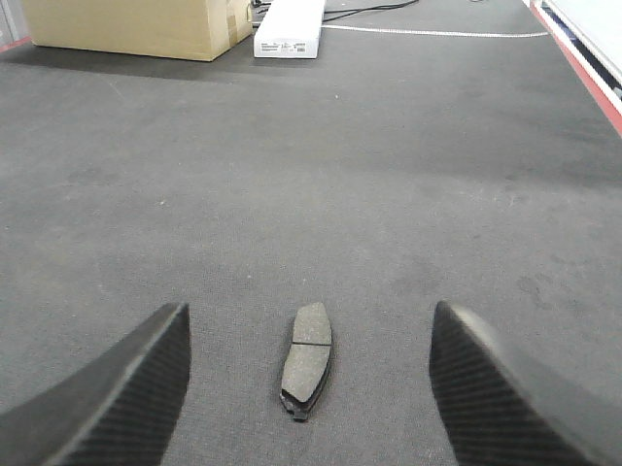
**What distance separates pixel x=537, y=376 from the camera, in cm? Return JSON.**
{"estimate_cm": 8.5}

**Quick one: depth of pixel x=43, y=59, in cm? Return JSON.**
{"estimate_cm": 105.7}

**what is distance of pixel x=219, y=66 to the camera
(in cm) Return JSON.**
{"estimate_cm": 102.2}

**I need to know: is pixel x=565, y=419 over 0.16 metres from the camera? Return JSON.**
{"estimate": false}

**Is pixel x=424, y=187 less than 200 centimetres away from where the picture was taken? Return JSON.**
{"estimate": true}

